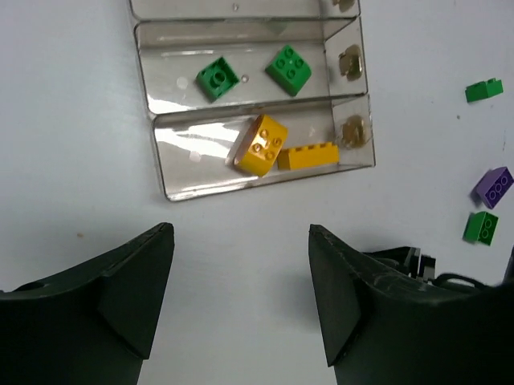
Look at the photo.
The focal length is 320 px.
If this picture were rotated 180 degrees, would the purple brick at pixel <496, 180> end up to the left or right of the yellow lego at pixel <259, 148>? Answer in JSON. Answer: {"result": "left"}
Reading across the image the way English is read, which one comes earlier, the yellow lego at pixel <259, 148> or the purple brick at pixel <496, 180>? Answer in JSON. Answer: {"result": "the yellow lego"}
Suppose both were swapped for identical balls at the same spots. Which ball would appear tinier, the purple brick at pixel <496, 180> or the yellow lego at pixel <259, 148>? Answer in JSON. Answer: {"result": "the purple brick"}
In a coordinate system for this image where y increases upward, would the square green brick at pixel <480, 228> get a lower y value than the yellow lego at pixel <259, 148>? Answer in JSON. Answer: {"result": "yes"}
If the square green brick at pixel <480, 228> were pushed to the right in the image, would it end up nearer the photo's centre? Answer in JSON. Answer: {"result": "no"}
